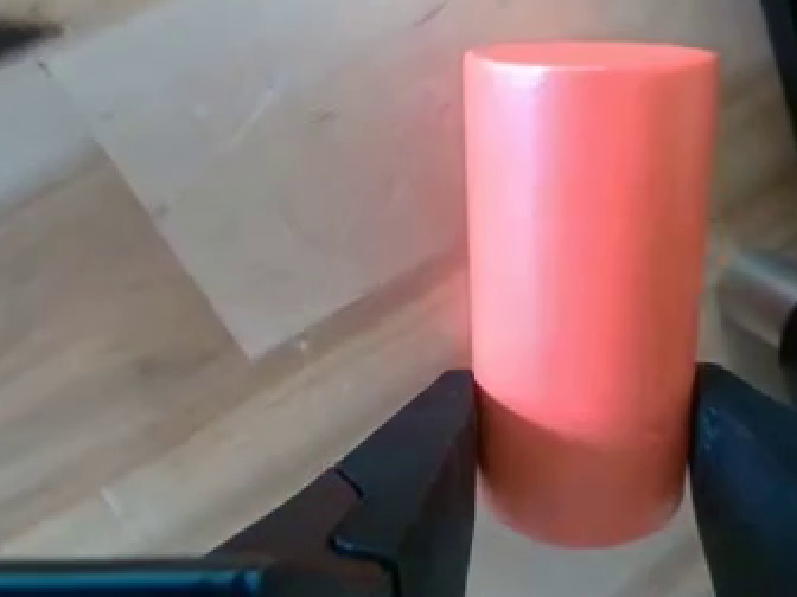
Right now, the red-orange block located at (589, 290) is 2.8 centimetres from the gripper tips.
